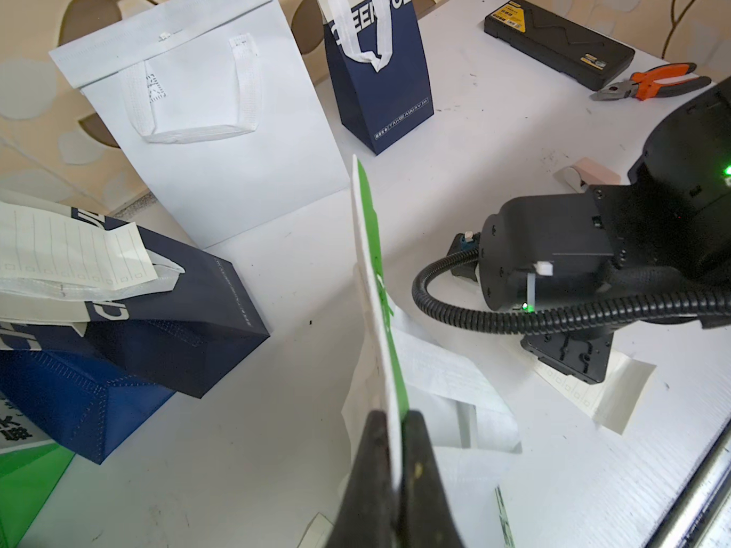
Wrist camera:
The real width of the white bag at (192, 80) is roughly 224 millimetres.
